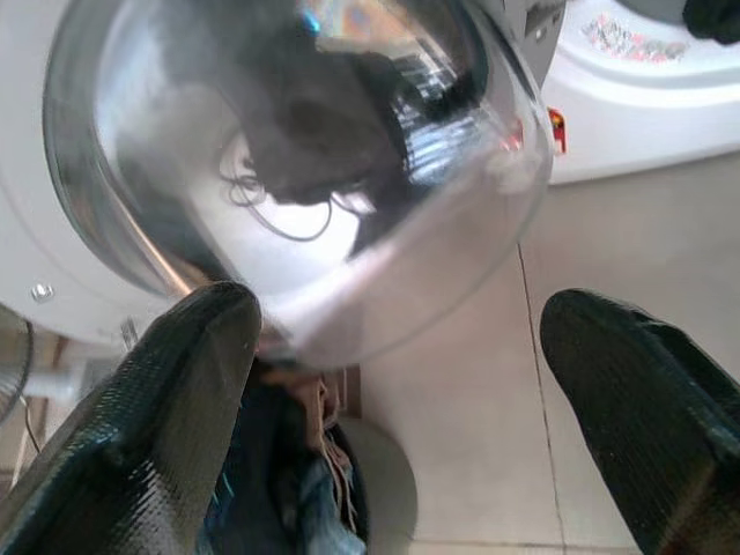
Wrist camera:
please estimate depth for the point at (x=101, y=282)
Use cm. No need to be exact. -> 36 cm
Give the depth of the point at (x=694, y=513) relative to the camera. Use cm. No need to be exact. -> 6 cm
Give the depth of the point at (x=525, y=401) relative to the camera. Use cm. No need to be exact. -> 71 cm
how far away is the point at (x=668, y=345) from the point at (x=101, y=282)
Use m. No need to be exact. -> 0.39 m
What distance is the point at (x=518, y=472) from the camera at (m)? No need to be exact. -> 0.68 m
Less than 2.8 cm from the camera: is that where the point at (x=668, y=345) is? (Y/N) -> N
